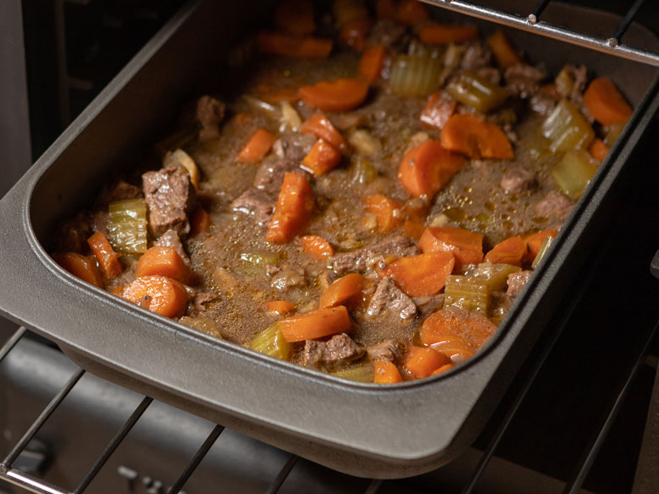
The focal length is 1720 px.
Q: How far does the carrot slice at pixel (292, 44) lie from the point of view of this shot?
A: From the lens, the carrot slice at pixel (292, 44) is about 110.1 cm away.
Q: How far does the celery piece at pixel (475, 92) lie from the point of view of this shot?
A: From the lens, the celery piece at pixel (475, 92) is about 104.9 cm away.
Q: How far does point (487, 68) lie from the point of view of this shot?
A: From the lens, point (487, 68) is about 106.4 cm away.
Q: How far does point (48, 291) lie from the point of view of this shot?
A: From the lens, point (48, 291) is about 87.2 cm away.
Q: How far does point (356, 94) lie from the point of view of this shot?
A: From the lens, point (356, 94) is about 106.4 cm away.
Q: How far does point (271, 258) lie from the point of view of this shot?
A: From the lens, point (271, 258) is about 97.2 cm away.
